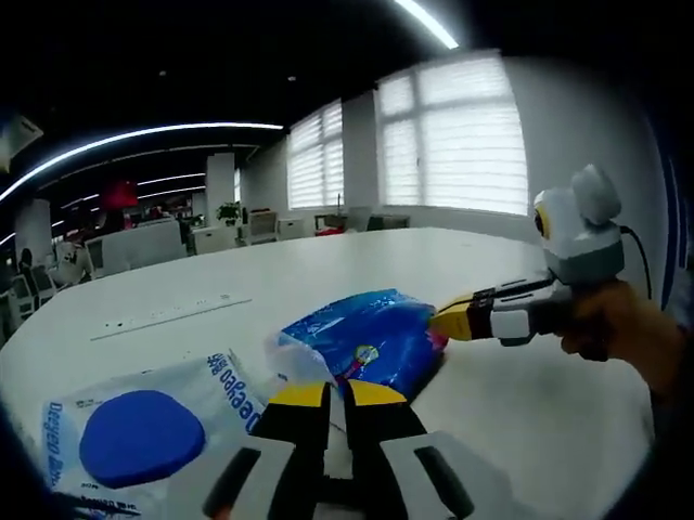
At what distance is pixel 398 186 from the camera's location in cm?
235.9

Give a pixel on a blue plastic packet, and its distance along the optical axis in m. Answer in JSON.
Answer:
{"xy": [374, 338], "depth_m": 0.174}

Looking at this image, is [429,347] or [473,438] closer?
[473,438]

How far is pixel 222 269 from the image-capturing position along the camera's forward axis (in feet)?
1.821

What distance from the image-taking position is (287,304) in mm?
338

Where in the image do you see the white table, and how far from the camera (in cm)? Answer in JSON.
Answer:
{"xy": [358, 265], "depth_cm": 55.9}

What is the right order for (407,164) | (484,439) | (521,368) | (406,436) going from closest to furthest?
(406,436) < (484,439) < (521,368) < (407,164)

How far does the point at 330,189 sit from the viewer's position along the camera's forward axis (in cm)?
322.4

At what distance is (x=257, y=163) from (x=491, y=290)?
233.38 inches

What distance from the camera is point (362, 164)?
8.662ft

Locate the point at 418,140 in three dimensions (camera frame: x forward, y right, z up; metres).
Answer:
(2.031, 0.782, 1.427)

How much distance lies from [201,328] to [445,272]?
0.485 m

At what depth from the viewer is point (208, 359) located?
0.164 metres

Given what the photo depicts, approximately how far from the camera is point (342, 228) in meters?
2.580

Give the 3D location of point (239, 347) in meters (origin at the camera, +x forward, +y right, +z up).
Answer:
(0.224, -0.115, -0.079)

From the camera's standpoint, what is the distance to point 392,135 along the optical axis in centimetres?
226.0

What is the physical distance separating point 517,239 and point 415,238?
3.958 feet

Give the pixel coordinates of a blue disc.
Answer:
(146, 434)

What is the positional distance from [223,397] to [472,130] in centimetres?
238.4

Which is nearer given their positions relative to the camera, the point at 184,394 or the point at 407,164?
the point at 184,394
